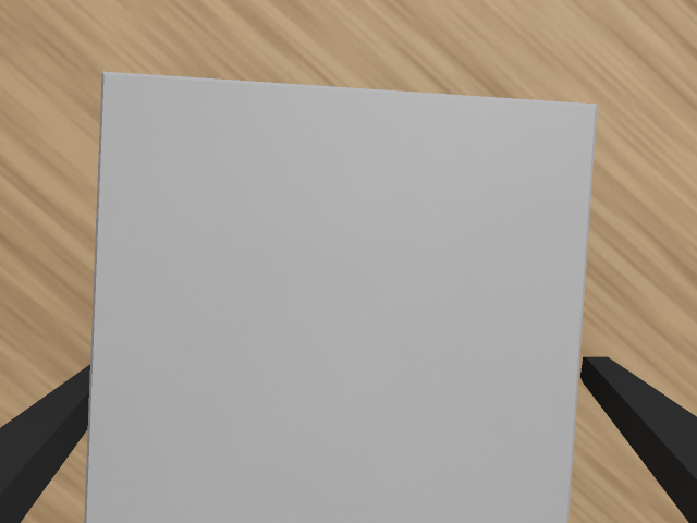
Given the box at 334,304 and the spot at 173,60, return the one closer to the camera.
=> the box at 334,304
Find which of the spot at 220,522 and the spot at 620,8 lies farther from the camera.
=> the spot at 620,8
How far from the camera would you say the spot at 449,213 is in metres?
=> about 0.108 meters
Tell me how far into the scene the spot at 597,193 sits, measured from the camera. (in metres)
=> about 0.140 meters
